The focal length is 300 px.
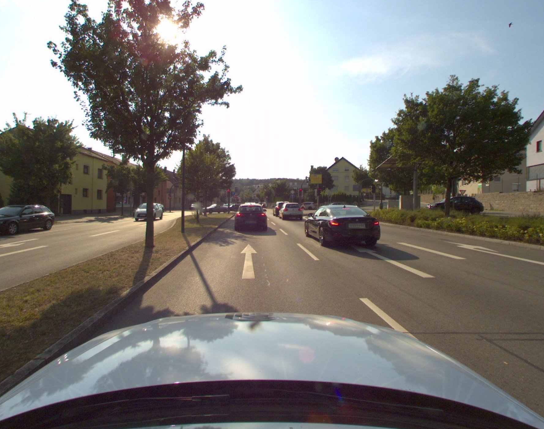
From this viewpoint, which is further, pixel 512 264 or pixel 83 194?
pixel 83 194

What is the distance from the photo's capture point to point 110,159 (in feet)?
151

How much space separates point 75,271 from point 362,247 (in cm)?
815

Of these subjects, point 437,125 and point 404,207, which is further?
point 404,207

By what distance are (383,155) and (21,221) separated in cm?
2586

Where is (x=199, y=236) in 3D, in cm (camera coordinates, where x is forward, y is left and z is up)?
(1164, 296, -88)

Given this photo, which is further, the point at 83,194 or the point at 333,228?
the point at 83,194

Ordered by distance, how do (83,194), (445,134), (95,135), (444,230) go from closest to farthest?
(95,135)
(444,230)
(445,134)
(83,194)

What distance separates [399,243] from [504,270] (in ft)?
14.0

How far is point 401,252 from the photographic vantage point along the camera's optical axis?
903cm

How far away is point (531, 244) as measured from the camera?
10008 millimetres

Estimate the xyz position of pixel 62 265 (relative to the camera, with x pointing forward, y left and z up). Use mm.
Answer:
(6732, 5050, -1220)

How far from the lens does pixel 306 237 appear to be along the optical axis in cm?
1270

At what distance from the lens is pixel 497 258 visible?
8.26 meters

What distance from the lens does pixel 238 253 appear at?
8664 mm

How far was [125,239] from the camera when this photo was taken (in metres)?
11.8

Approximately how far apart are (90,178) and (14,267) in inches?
1301

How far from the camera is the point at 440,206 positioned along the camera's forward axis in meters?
21.8

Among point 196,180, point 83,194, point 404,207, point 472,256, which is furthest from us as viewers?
point 83,194

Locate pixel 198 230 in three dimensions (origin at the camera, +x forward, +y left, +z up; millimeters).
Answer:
(14205, 3664, -754)

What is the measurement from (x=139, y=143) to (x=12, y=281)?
402 centimetres

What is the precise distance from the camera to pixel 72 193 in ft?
101

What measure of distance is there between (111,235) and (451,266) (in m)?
13.3
